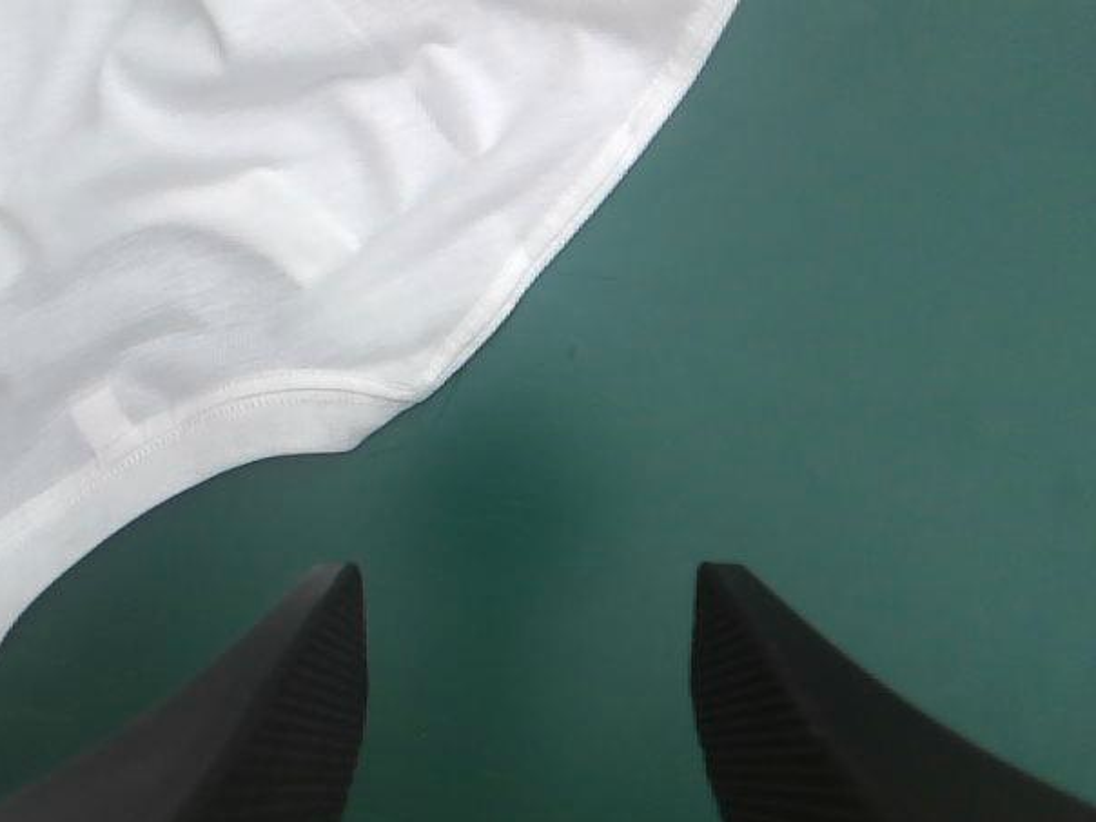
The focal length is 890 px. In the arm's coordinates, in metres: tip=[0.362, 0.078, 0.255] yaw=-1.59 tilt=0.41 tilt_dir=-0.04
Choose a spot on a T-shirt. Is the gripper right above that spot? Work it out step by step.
T-shirt: at (234, 225)
Going straight down, the gripper lands at: (509, 517)
Gap right in the picture ≈ -0.087 m
Gap up in the picture ≈ 0.089 m
Picture right, in the arm's axes = (cos(yaw), sin(yaw)) = (cos(-1.59), sin(-1.59)) = (-0.019, -1.000)
Picture up, in the arm's axes = (-sin(yaw), cos(yaw)) = (1.000, -0.019)
Move = gap right * picture right + gap up * picture up = -0.087 * (-0.019, -1.000) + 0.089 * (1.000, -0.019) = (0.091, 0.085) m
Target = tip + move = (0.362, 0.078) + (0.091, 0.085) = (0.453, 0.163) m
Length of the move = sqrt(0.091^2 + 0.085^2) = 0.125 m
Lined up (within 0.02 m)? 0.125 >= 0.02, so no
